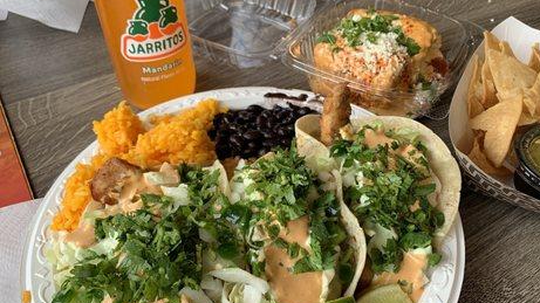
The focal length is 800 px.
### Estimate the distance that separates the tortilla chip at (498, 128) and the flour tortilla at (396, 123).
The 3D distance between the tortilla chip at (498, 128) and the flour tortilla at (396, 123) comes to 0.075 meters.

